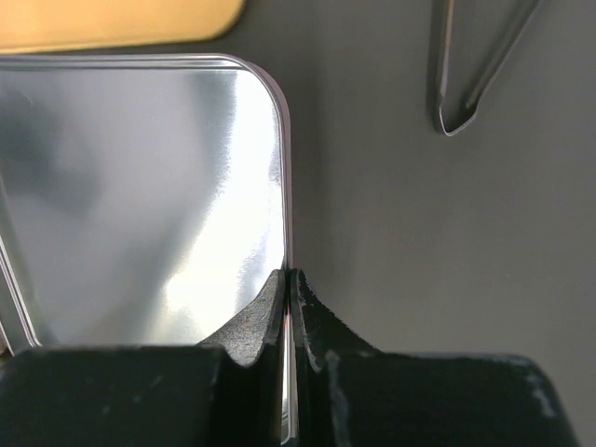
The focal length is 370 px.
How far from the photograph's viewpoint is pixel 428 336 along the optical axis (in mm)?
273

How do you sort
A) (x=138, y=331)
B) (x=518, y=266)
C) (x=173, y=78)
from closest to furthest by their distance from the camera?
(x=173, y=78), (x=138, y=331), (x=518, y=266)

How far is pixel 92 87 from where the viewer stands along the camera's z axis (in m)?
0.18

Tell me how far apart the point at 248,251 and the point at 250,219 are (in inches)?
0.71

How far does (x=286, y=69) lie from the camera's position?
255mm

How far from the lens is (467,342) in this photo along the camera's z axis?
0.27 meters

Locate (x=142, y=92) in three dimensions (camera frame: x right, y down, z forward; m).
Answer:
(-0.077, -0.067, 0.180)

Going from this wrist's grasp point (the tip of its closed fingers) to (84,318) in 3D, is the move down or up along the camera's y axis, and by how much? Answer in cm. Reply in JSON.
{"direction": "down", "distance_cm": 4.0}

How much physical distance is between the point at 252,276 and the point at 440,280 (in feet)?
0.47

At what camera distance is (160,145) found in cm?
18.7

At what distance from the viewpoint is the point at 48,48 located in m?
0.29

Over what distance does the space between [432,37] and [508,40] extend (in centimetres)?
4.6

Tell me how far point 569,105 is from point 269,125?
0.19 meters

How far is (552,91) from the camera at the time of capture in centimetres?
22.5

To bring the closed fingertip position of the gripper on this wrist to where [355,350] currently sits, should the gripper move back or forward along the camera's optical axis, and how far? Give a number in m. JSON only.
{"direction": "back", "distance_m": 0.078}

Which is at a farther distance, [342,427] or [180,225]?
[180,225]

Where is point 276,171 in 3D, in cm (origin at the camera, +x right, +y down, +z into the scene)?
(-1.1, -2.7, 17.7)

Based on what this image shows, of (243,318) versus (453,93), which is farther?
(453,93)

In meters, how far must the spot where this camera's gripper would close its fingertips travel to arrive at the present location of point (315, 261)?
0.13

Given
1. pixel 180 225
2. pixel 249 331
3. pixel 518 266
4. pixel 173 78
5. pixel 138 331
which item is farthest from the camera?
pixel 518 266

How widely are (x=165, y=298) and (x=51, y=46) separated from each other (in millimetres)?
230

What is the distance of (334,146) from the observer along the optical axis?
10.18 inches

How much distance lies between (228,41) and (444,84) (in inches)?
5.98

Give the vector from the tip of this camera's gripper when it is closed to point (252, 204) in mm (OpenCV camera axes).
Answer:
(-19, -31, 35)

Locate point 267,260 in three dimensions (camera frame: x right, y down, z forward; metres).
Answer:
(-0.016, 0.017, 0.189)

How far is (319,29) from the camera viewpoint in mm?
245

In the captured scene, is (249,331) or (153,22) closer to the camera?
(249,331)
